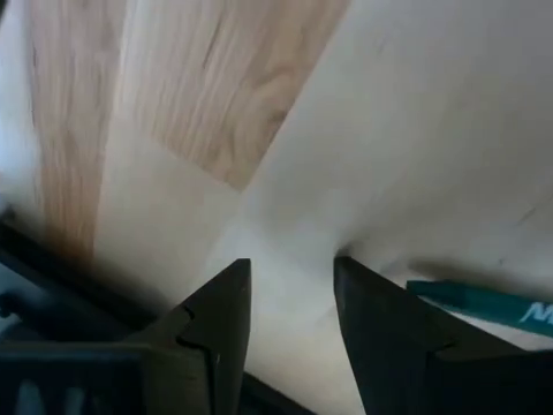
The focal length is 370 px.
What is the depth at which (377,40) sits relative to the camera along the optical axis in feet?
0.239

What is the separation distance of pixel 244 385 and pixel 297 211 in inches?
4.31

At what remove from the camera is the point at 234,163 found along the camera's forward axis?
103 mm

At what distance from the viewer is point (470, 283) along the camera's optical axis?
102 millimetres

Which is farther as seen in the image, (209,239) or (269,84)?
(209,239)

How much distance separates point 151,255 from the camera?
0.477 ft

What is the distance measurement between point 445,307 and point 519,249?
0.075 ft

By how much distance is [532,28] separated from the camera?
6.4 cm

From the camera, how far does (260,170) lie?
0.332ft

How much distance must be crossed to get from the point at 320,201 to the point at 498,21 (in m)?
0.054

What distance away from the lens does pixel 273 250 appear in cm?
12.0

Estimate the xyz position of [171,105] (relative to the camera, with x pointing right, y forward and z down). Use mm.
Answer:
(-28, 98, -27)

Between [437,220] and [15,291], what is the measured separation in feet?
0.530

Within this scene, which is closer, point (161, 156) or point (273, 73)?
point (273, 73)

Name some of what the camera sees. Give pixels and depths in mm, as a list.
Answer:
- teal pen [513, 310]: 93 mm

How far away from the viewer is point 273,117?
90mm

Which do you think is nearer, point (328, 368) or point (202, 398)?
point (202, 398)

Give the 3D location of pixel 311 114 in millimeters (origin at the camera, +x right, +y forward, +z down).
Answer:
(8, 87, -21)
